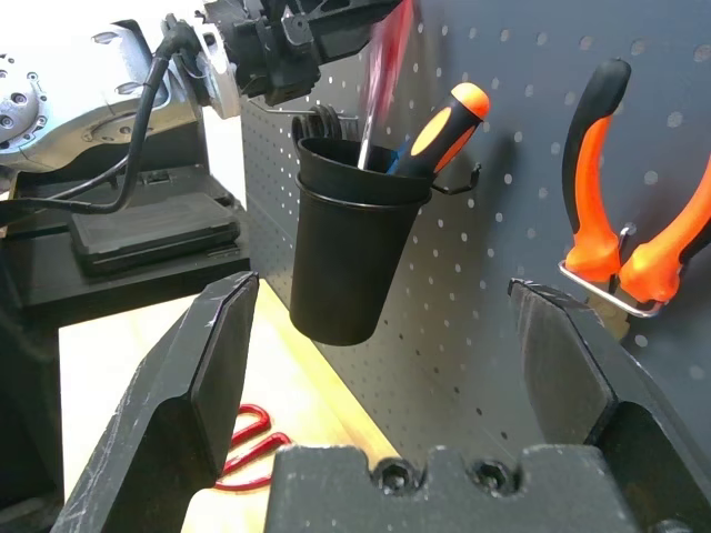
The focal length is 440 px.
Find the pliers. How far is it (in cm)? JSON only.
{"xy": [648, 277], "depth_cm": 17.3}
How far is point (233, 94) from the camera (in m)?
0.250
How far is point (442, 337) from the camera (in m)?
0.343
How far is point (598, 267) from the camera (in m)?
0.189
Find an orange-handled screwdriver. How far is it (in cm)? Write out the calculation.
Position in the image: (458, 116)
Edge pixels: (427, 123), (461, 148)
Size in the image = √((461 - 427)² + (148 - 123)²) = 42 px
Real size ≈ 2.3 cm
Depth = focal length × real size / size in the image = 440 × 2.3 / 42 = 24.1 cm
